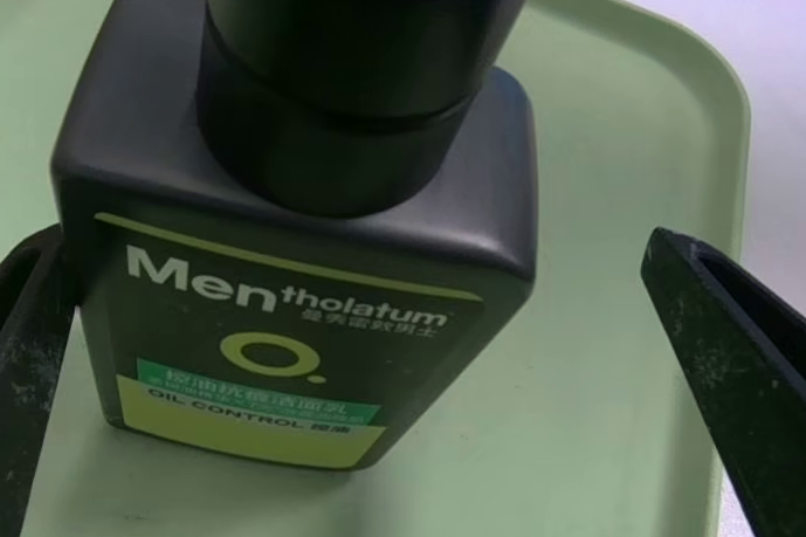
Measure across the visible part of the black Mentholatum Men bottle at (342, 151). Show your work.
Physical size ≈ 5.9 cm
Edges: (60, 134), (533, 164)
Size in pixels = √((533 - 60)² + (164 - 134)²) = 474 px
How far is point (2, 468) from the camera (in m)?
0.085
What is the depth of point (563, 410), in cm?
19.3
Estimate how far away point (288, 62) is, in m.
0.070
